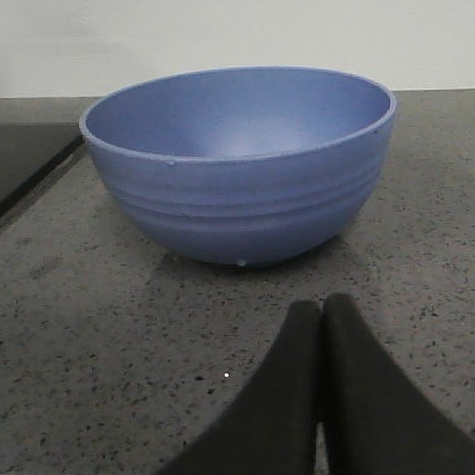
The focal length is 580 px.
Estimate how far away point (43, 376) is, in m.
0.22
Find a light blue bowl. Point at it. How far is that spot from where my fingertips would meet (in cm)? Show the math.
Where the fingertips would meet: pixel (327, 341), depth ≈ 11.7 cm
Light blue bowl: pixel (241, 165), depth ≈ 21.8 cm
Forward = object depth - fingertip depth = 21.8 - 11.7 = 10.1 cm
Right of the fingertips ≈ -3.2 cm
Down from the fingertips ≈ -3.8 cm
Total distance = √(forward² + right² + down²) = √(10.1² + (-3.2)² + (-3.8)²) = 11.3 cm
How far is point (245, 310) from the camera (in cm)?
25.5
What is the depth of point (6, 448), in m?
0.19
